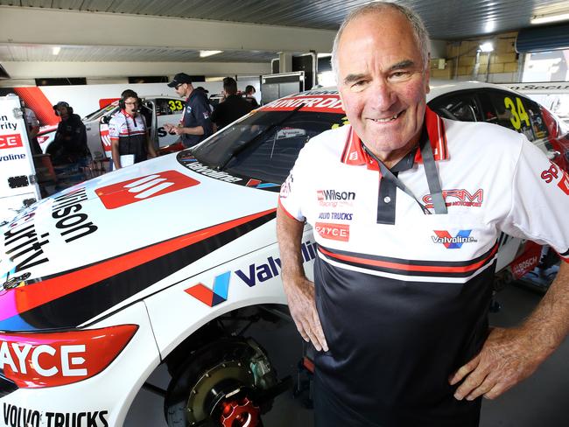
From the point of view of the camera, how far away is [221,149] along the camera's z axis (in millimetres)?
2379

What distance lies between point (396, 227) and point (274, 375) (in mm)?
964

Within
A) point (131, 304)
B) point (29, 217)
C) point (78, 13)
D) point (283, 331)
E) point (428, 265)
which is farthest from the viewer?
point (78, 13)

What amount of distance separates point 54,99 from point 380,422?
1377 centimetres

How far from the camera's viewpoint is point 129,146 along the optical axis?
17.2 ft

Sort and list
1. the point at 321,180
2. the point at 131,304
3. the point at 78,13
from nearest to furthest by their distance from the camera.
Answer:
the point at 321,180 < the point at 131,304 < the point at 78,13

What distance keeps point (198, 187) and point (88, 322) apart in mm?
836

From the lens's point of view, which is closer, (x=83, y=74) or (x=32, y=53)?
(x=32, y=53)

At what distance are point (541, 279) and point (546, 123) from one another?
1111 mm

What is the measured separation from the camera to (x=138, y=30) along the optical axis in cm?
805

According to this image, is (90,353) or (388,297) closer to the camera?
(388,297)

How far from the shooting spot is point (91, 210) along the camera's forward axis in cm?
171

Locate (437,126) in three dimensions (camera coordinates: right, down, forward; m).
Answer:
(0.35, -0.20, 0.90)

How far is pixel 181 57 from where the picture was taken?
1658cm

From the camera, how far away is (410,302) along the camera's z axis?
0.84 meters

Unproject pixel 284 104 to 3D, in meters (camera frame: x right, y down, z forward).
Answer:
(0.00, -0.67, 2.41)

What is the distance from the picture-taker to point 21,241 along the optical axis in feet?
5.06

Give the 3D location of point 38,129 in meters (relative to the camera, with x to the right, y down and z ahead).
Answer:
(-4.09, -1.39, 6.55)

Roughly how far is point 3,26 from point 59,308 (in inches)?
301

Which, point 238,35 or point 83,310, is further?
point 238,35

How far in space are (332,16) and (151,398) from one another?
9089 mm

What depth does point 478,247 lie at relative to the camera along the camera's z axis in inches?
32.3

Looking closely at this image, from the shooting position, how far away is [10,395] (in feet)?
3.72
